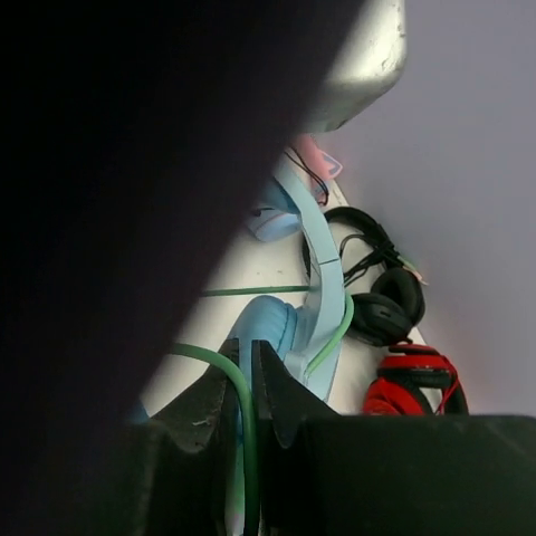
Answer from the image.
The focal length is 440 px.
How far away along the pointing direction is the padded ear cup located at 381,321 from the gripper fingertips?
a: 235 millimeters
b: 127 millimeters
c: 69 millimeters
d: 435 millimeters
a: 235 millimeters
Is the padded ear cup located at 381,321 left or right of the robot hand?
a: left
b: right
b: right
